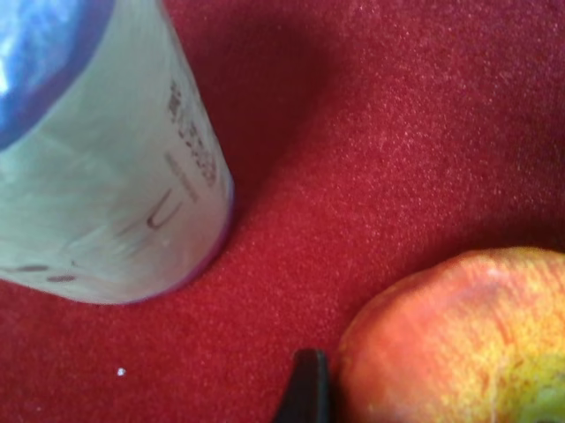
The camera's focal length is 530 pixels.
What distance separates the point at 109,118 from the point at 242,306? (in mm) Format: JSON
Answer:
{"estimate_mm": 86}
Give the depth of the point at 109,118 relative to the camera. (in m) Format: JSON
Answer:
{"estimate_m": 0.079}
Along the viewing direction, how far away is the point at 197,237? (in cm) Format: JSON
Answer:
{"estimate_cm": 13.4}
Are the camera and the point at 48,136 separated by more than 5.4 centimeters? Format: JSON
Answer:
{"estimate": true}
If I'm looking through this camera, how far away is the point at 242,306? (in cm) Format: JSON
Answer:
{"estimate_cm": 15.3}
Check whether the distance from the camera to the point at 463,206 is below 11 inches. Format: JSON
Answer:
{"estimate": true}
